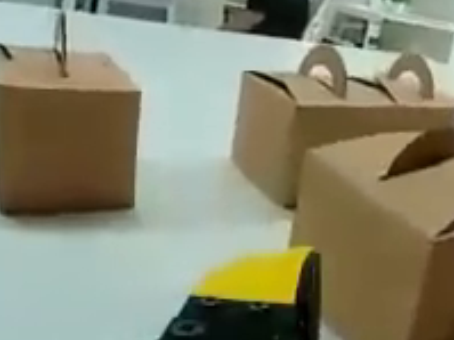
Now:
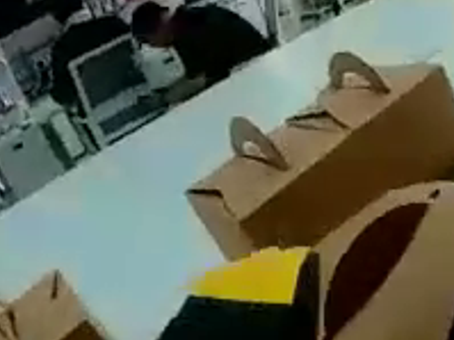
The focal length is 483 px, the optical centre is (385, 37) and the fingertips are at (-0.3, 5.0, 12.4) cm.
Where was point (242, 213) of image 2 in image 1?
[301, 102]
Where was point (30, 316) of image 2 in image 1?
[81, 63]
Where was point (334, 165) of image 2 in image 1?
[380, 114]
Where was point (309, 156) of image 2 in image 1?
[362, 101]
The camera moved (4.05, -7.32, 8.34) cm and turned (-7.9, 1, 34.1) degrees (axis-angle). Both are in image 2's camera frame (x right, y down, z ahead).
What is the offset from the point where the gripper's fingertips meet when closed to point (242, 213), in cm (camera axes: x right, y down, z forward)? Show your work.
In image 1: (301, 102)
Lens distortion: too large to triangulate
Depth by eye ≈ 25.7 cm
Right of the camera ≈ -8.2 cm
Down from the camera ≈ 10.1 cm
Offset = (right, down, depth) − fingertips = (-8.2, 10.1, 25.7) − (-0.3, 5.0, 12.4) = (-7.9, 5.1, 13.3) cm
If I closed now, would that point be between the fingertips? no
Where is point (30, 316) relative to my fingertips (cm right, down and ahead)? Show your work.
In image 1: (81, 63)
Lens distortion: too large to triangulate
Depth by eye ≈ 19.4 cm
Right of the camera ≈ -21.4 cm
Down from the camera ≈ 16.8 cm
Offset = (right, down, depth) − fingertips = (-21.4, 16.8, 19.4) − (-0.3, 5.0, 12.4) = (-21.1, 11.8, 7.0) cm
If I closed now, would that point be between the fingertips? no
